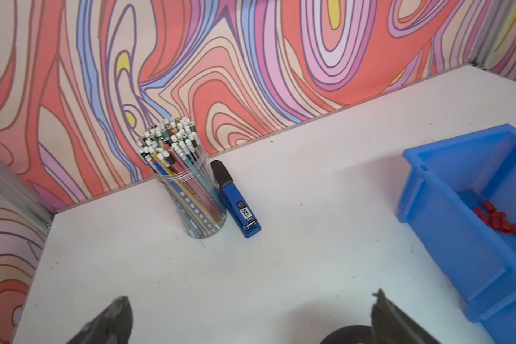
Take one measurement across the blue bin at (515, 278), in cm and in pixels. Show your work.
Actual span ≈ 25.4 cm
Opposite edges: (495, 127), (495, 341)
Apparent span = 341 - 127 = 214 px
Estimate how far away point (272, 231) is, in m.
0.422
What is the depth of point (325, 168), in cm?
50.3
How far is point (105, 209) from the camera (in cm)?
52.9
